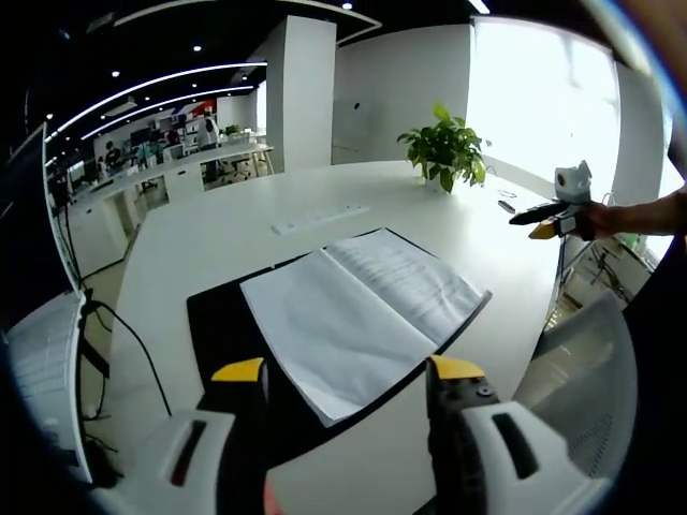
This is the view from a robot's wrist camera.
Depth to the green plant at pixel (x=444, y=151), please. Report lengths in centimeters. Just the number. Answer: 75.9
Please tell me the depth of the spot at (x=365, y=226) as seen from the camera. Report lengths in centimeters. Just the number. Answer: 58.0
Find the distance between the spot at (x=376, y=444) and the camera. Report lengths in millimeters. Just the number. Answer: 179
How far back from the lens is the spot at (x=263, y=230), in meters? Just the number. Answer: 0.553
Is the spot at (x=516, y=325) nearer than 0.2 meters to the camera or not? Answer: No.
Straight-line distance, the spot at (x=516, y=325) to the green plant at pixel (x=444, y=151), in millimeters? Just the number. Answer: 707
